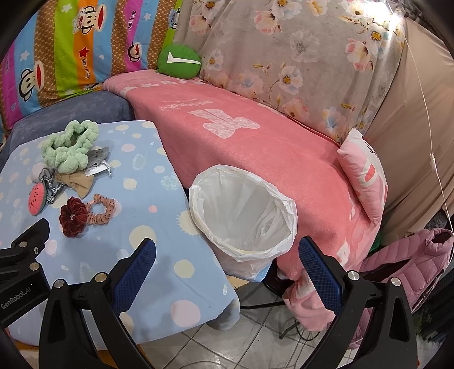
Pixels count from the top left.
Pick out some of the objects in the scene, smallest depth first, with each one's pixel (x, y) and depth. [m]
pink scrunchie: [104, 218]; 0.271 m
white trash bin: [248, 223]; 0.546 m
pink pillow: [363, 169]; 0.549 m
pink blanket: [201, 126]; 0.566 m
green round pillow: [180, 61]; 1.038 m

